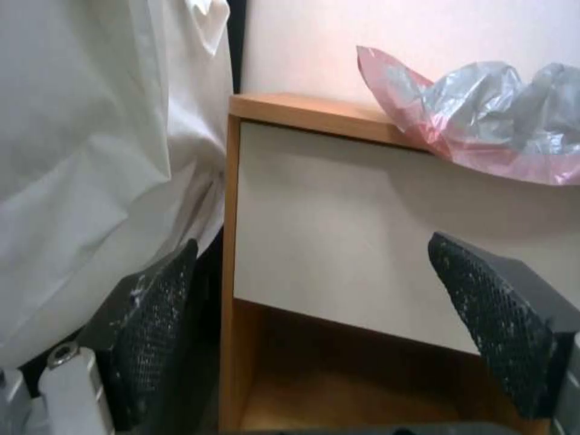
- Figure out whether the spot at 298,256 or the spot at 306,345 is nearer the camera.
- The spot at 298,256
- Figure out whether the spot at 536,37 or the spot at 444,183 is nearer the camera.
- The spot at 444,183
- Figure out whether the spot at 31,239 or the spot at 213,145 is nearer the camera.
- The spot at 31,239
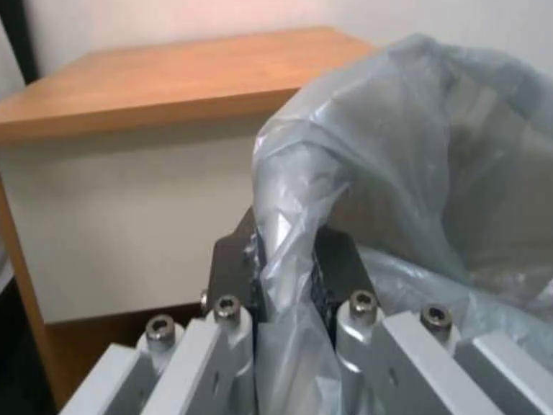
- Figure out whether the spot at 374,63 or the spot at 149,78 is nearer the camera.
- The spot at 374,63
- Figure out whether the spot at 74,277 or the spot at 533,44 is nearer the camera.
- The spot at 74,277
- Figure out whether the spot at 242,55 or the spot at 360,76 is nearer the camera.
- The spot at 360,76
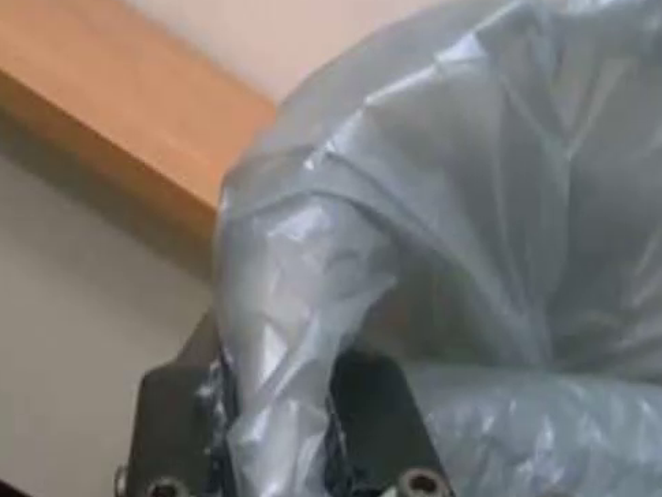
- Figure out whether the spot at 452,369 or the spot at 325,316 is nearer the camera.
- The spot at 325,316
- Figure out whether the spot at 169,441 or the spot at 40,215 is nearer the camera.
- The spot at 169,441
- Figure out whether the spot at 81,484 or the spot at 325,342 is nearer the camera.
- The spot at 325,342
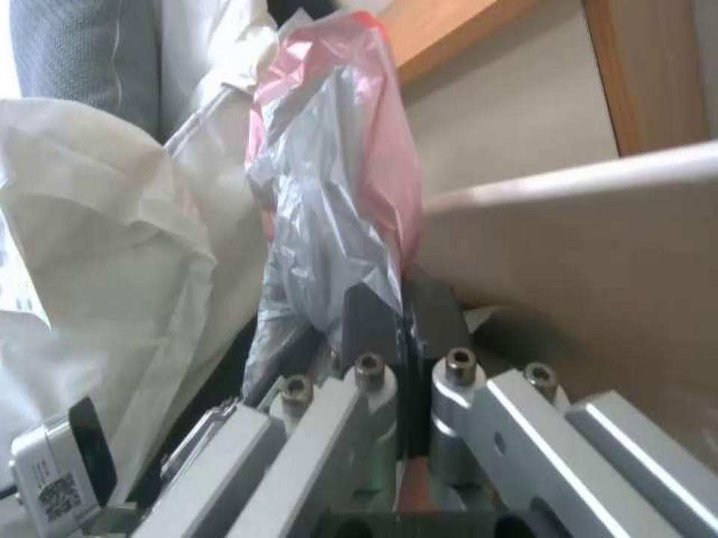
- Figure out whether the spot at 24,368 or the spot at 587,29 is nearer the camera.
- The spot at 587,29
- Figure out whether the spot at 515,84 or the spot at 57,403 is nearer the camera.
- The spot at 515,84
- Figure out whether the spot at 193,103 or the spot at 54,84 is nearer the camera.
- The spot at 54,84
